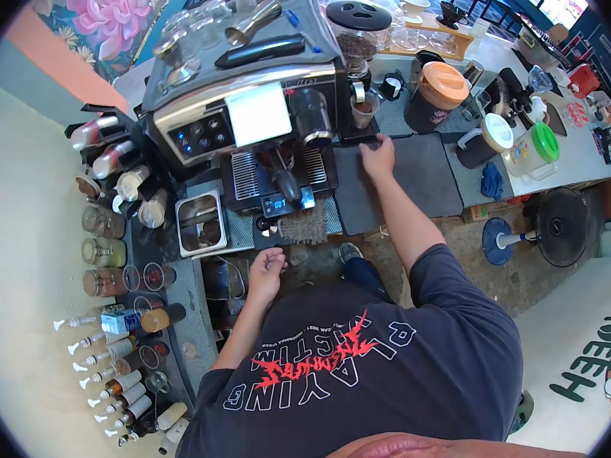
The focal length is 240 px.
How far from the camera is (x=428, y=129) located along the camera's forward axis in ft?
2.324

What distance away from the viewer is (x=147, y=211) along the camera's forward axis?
2.047 ft

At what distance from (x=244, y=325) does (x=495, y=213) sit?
2021 mm

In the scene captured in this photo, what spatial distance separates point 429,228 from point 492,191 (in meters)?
0.482

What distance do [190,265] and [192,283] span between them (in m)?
0.063

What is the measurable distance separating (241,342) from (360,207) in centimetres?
52.1

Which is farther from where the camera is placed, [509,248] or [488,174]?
[509,248]

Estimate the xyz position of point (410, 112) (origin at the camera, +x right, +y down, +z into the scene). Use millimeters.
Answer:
(375, -417, 702)

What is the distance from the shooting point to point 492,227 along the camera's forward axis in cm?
147.1

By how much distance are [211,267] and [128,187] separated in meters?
0.791

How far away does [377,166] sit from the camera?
1.863 feet

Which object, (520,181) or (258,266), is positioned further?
(520,181)

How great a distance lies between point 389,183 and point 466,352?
44.4cm

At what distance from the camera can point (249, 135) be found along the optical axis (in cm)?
28.4

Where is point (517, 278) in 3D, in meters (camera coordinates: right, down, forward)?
(1.884, 0.449, 1.407)

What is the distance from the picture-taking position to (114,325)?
51.6 cm

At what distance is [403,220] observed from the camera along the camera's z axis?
1.630 ft

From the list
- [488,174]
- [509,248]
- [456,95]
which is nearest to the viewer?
[456,95]

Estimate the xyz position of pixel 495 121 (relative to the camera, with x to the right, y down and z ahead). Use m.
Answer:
(0.575, -0.326, 0.477)

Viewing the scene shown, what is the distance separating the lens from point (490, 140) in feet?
1.666

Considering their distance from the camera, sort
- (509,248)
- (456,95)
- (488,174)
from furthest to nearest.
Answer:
1. (509,248)
2. (488,174)
3. (456,95)

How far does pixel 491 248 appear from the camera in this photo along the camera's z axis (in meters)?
1.452
